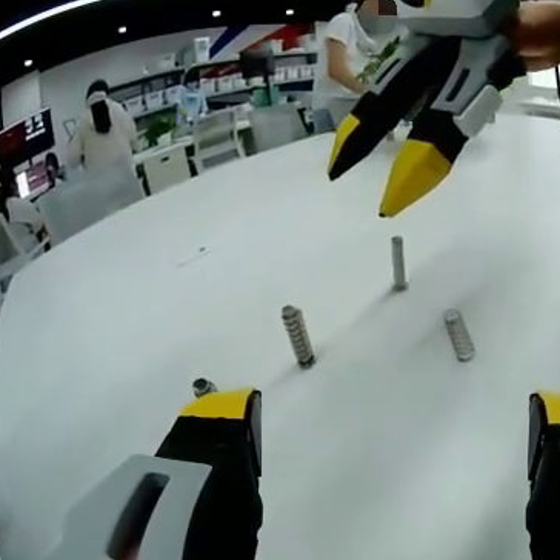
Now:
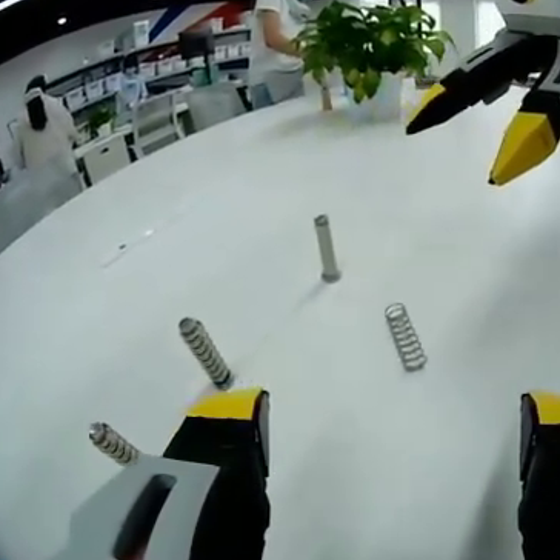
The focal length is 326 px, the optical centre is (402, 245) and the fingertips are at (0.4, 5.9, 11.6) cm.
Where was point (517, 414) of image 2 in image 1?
[527, 413]
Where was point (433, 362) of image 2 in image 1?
[483, 360]
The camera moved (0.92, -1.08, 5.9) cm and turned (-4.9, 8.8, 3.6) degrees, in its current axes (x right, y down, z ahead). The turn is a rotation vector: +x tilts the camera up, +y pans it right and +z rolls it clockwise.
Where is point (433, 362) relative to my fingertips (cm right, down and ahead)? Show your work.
In image 1: (483, 360)
Lens distortion: small
With the camera's turn undone = (483, 360) rotated by (4.9, -8.8, -3.6) degrees = (436, 323)
Shift in y = 323 - 362 = -39 px
Pixels from centre = 323 - 245 = 78 px
Depth = (focal length * move down - pixels from centre * move ahead) / shift = (326 * (-1.08) - 78 * 5.9) / (-39) = (-352.08 - 460.2) / (-39) = -812.28 / (-39) = 20.8 cm
Right of the camera: about 2.1 cm
Down from the camera: about 7.8 cm
From the fingertips = (right, down, depth) - fingertips = (2.1, 7.8, 20.8) - (0.4, 5.9, 11.6) = (1.7, 1.9, 9.2) cm
Is that point where the fingertips would close? no
